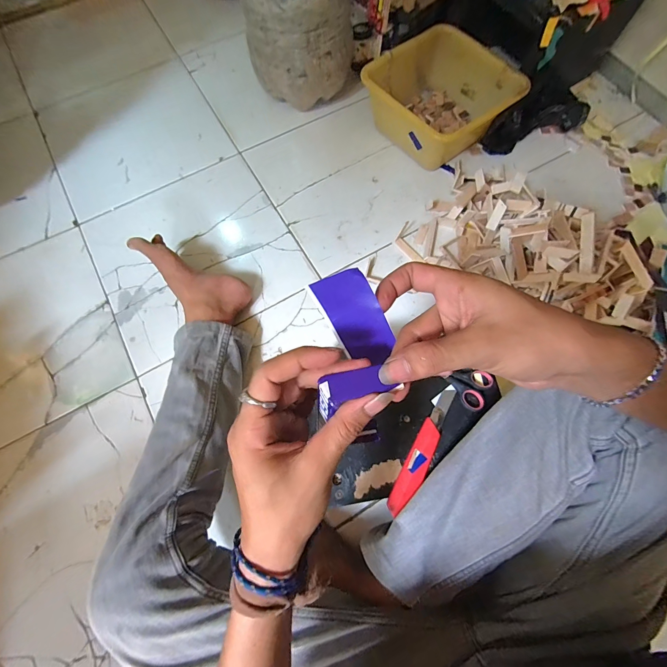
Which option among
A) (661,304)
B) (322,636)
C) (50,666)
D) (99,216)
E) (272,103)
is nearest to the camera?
(322,636)

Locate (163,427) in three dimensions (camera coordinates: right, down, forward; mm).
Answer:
(-244, 134, 467)

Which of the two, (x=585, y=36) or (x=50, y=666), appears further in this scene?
(x=585, y=36)

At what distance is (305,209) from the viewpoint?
0.719m

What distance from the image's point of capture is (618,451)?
0.299 meters

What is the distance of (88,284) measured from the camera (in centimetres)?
66.8

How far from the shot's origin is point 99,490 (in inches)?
21.42

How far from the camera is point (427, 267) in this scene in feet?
0.776

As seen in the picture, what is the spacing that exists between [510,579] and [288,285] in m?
0.565

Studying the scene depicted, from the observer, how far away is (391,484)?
42.2 cm

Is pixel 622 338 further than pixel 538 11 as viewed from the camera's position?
No

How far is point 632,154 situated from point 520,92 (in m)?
0.338

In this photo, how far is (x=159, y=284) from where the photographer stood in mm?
670

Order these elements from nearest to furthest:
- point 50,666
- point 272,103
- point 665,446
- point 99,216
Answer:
point 665,446
point 50,666
point 99,216
point 272,103

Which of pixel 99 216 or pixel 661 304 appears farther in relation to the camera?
pixel 99 216

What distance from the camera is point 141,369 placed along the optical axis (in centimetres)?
61.5

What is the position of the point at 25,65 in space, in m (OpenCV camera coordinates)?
(-0.810, -0.706, 0.856)

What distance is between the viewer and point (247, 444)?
195 millimetres

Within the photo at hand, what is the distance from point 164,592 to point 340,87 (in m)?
0.983

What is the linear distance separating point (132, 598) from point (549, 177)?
40.58 inches

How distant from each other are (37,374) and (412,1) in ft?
3.463

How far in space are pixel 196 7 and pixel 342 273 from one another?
1.173 m

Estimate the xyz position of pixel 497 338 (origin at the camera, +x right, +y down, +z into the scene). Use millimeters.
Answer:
(99, 3, 196)
